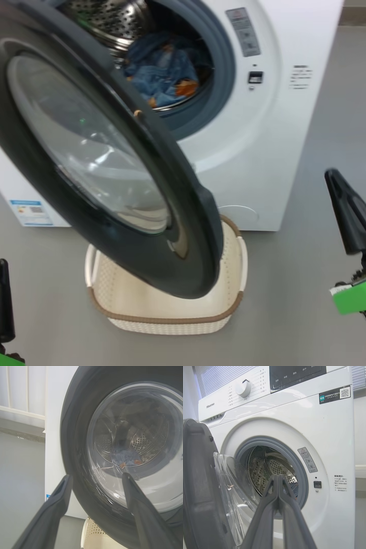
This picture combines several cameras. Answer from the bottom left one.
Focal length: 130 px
How long would a straight line from the spot at pixel (132,374) to the spot at pixel (14,443) be? Report lengths in cm. Use a full sentence.

In the real scene, the spot at pixel (132,374) and the spot at pixel (14,443) are separated by 116.8 centimeters, point to point.

Order the spot at pixel (55,432) and the spot at pixel (14,443) by distance to the camera: which is closest? Use a full sentence.

The nearer to the camera, of the spot at pixel (55,432) and the spot at pixel (14,443), is the spot at pixel (55,432).

depth from camera for the spot at pixel (97,388)
Report lengths in cm. Use a full sentence.

In camera coordinates, the spot at pixel (97,388) has a depth of 31.1 centimeters.

The spot at pixel (97,388) and the spot at pixel (23,418): distance? Report lengths in cm. Use a full sentence.

Measured point to point, the spot at pixel (97,388) and the spot at pixel (23,418) are 110.0 centimeters apart.

quick q: the spot at pixel (132,374) under 63 centimeters from the cam? (Y/N)

Y

